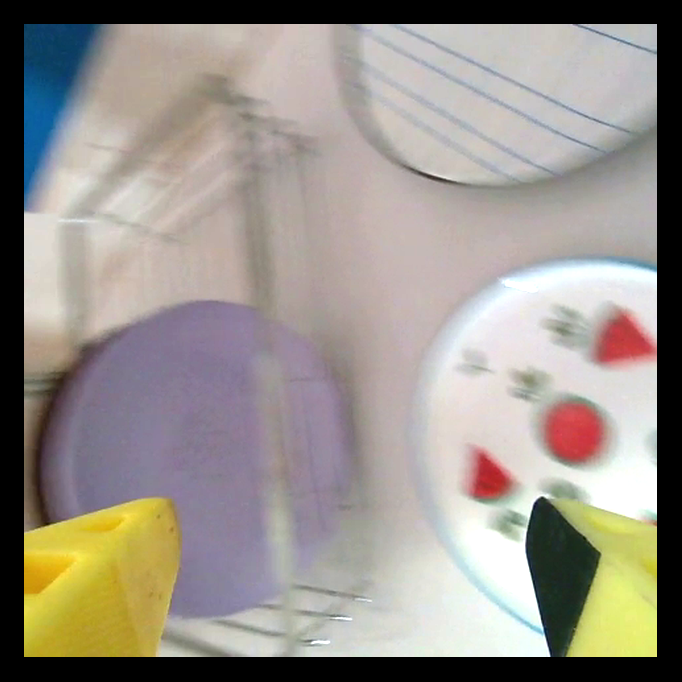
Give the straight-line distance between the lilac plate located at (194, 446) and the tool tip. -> The lilac plate located at (194, 446) is 243 mm away.
